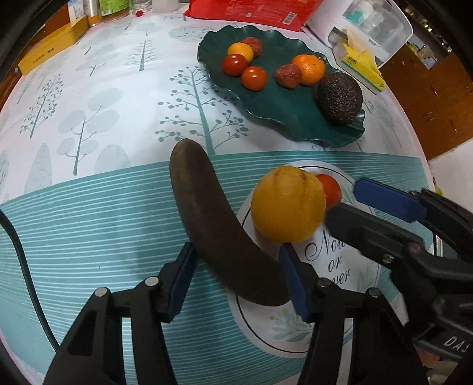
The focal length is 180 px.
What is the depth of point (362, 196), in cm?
10.8
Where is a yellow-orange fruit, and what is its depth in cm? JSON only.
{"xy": [288, 204], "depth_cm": 10.1}
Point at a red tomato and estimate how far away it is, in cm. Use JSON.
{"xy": [330, 189], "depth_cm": 14.0}
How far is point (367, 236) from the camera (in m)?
0.065
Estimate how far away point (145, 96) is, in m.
0.147
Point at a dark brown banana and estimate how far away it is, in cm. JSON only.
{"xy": [216, 225], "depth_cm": 10.4}
